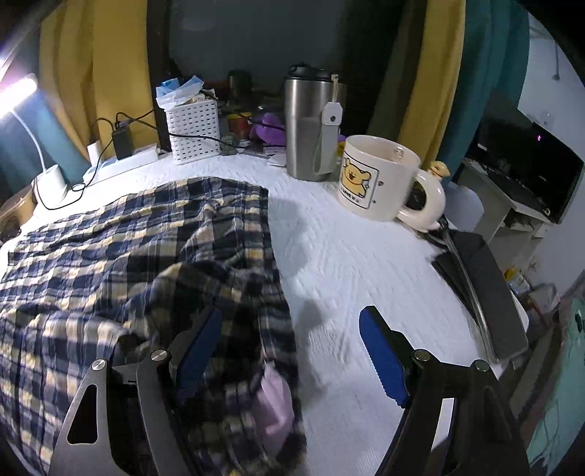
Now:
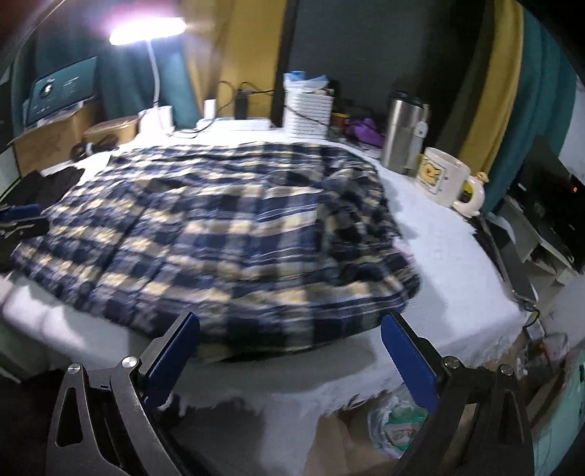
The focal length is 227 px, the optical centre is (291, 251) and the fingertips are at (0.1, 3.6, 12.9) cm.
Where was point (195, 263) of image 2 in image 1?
[60, 424]
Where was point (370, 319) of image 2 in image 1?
out of view
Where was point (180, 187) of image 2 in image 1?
[36, 316]
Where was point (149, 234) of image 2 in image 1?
[28, 385]
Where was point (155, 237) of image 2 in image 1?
[32, 390]
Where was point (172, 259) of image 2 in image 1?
[48, 418]
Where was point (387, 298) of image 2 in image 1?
out of view
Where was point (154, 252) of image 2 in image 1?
[36, 408]
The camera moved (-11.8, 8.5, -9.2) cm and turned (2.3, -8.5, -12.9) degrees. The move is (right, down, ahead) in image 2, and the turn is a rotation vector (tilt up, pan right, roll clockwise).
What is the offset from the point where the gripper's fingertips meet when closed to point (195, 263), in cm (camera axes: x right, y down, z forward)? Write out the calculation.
Match in image 1: (60, 424)
Lens distortion: too large to triangulate
Depth ≈ 16.8 cm
Right of the camera ≈ -7.6 cm
Down from the camera ≈ 0.9 cm
Offset = (right, down, depth) - fingertips = (-7.6, 0.9, 16.8) - (0.1, 3.6, 12.9) = (-7.7, -2.7, 3.9) cm
Is that point where the fingertips would close? no
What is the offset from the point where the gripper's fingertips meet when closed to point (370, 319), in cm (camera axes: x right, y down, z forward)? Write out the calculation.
Match in image 1: out of view, so can't triangulate
Depth ≈ 13.5 cm
Right of the camera ≈ 5.1 cm
Down from the camera ≈ 4.4 cm
Offset = (right, down, depth) - fingertips = (5.1, 4.4, 13.5) - (0.1, 3.6, 12.9) = (5.0, 0.8, 0.6) cm
Is that point where the fingertips would close? maybe
